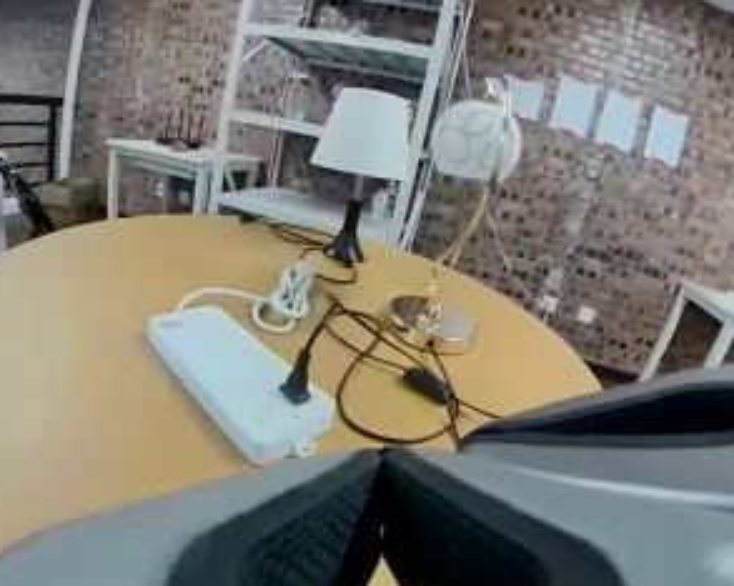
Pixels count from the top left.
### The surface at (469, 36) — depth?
Approximately 177.4cm.

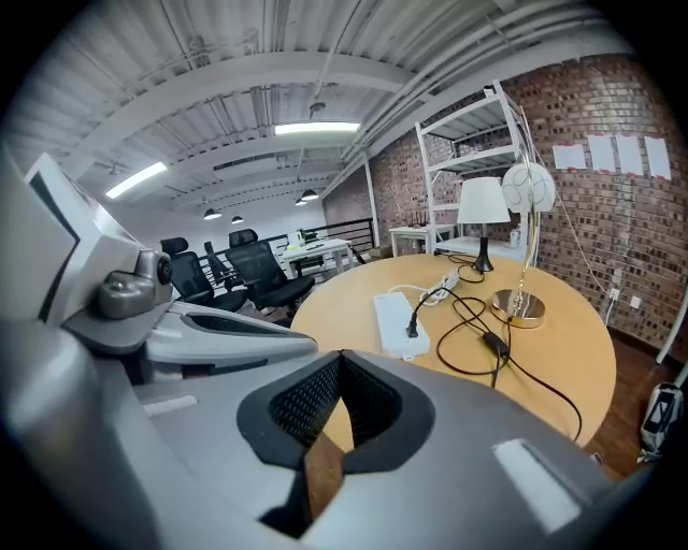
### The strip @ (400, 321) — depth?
Approximately 33.7cm.

